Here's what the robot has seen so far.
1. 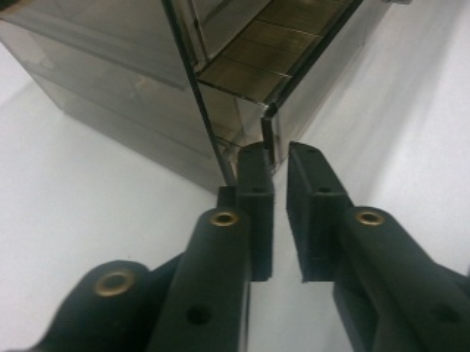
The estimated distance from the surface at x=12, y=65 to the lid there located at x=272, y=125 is 0.233 meters.
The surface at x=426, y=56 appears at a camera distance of 0.181 meters.
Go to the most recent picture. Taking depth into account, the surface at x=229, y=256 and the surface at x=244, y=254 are 0.003 meters apart.
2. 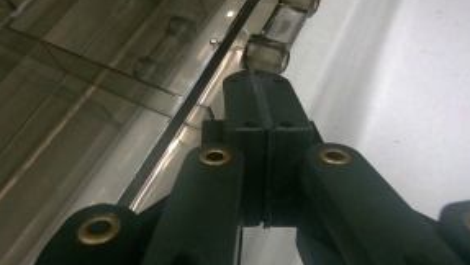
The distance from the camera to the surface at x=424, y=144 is 0.132 meters.
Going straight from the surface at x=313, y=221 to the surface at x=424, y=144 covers 0.083 meters.
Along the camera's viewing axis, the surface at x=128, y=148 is 0.154 meters out.
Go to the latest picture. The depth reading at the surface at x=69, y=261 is 0.054 meters.
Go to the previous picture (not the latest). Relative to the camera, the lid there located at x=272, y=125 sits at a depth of 0.104 meters.
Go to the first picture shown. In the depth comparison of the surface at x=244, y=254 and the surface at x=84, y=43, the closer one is the surface at x=244, y=254.
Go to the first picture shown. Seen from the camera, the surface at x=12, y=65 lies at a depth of 0.244 meters.
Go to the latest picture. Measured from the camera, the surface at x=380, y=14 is 0.165 meters away.
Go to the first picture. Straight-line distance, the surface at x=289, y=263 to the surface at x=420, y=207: 0.062 meters.
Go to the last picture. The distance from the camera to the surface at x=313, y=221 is 0.072 meters.
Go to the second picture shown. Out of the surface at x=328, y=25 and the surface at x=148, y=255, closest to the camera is the surface at x=148, y=255.
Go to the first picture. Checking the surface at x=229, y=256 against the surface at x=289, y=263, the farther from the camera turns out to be the surface at x=289, y=263.
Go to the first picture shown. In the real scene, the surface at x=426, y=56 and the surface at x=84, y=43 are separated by 0.181 meters, point to point.
